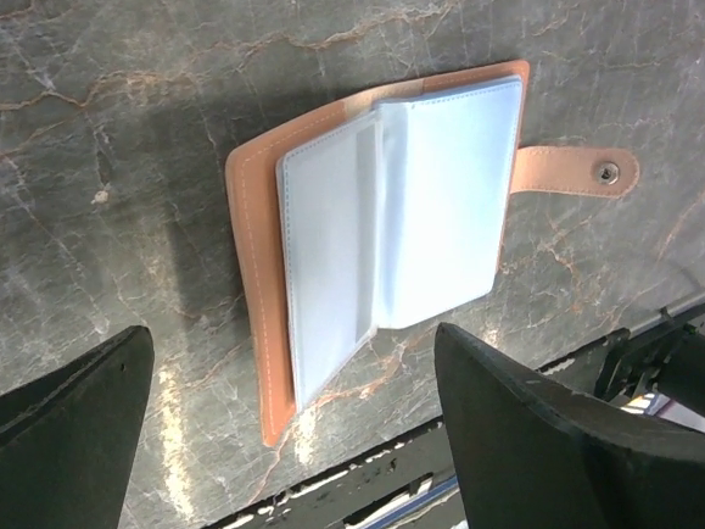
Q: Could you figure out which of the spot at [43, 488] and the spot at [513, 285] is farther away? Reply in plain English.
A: The spot at [513, 285] sits farther back.
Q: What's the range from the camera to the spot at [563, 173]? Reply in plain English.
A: Looks like 0.251 meters.
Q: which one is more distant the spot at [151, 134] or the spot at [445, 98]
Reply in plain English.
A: The spot at [445, 98] is deeper.
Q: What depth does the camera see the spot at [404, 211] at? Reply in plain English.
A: I'd say 0.203 meters.
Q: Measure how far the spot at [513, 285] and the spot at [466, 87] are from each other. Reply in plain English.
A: Straight line: 0.137 meters.
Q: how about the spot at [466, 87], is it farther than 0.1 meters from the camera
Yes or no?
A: yes
